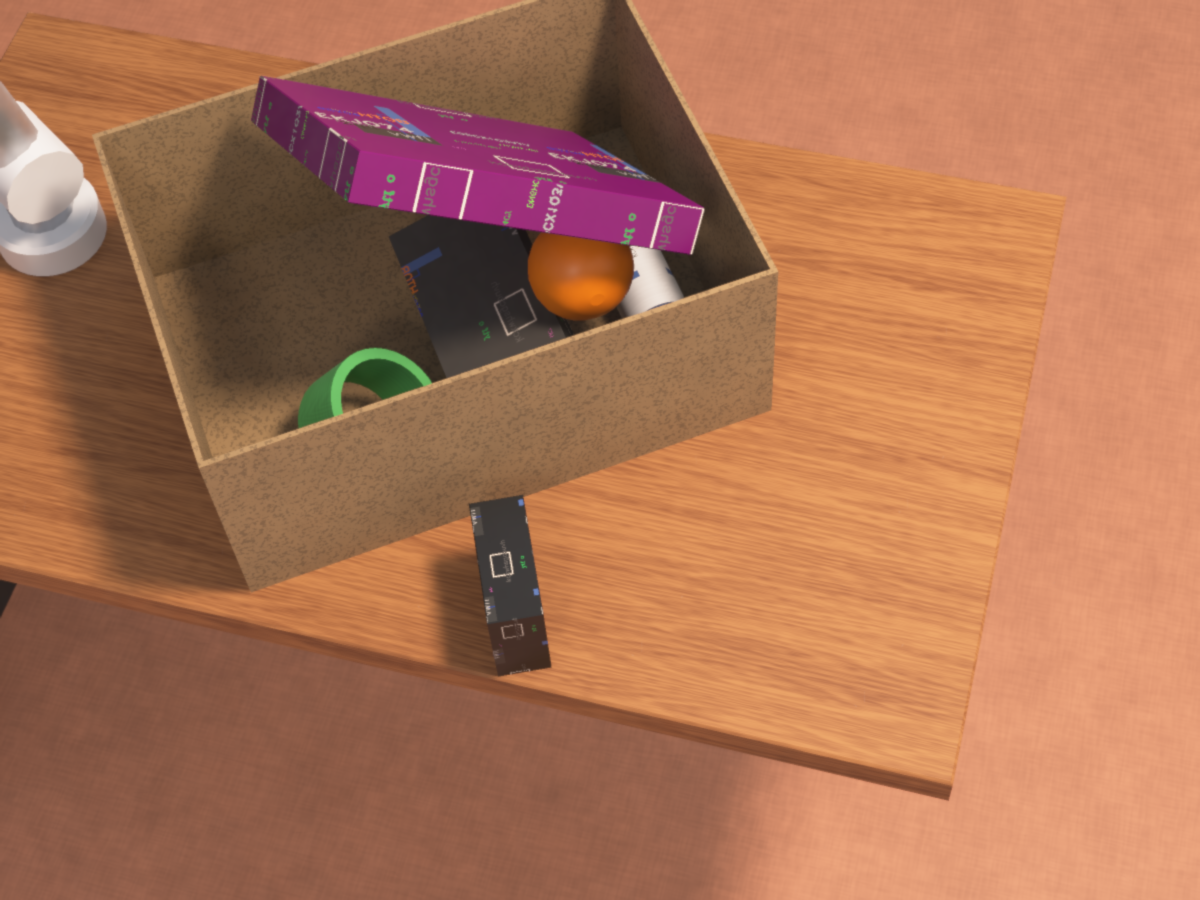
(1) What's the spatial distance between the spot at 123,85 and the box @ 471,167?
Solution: 0.54 meters.
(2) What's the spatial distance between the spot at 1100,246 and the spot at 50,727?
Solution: 1.36 meters.
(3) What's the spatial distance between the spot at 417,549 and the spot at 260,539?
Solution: 0.12 meters.
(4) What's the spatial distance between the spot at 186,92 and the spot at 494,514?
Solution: 0.54 meters.
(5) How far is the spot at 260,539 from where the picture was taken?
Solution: 1.36 meters.
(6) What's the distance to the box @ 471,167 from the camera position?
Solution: 1.26 meters.
